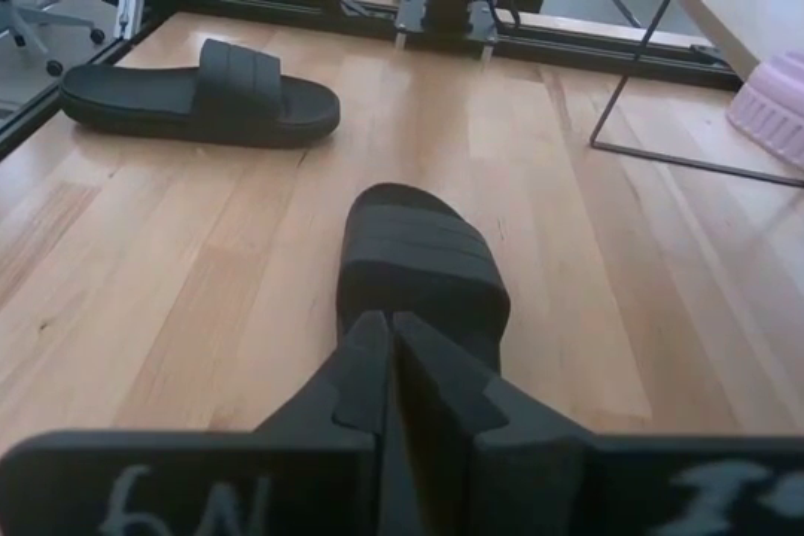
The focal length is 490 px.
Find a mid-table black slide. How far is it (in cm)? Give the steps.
Pixel: (228, 101)
Edge pixels: (62, 78), (338, 103)
Size in the image = √((338 − 62)² + (103 − 78)²) = 277 px
Physical size ≈ 23.5 cm
Depth = focal length × physical size ÷ size in the image = 490 × 23.5 ÷ 277 = 41.6 cm
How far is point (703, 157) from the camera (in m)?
0.47
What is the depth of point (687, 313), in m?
0.32
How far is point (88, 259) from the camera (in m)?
0.31
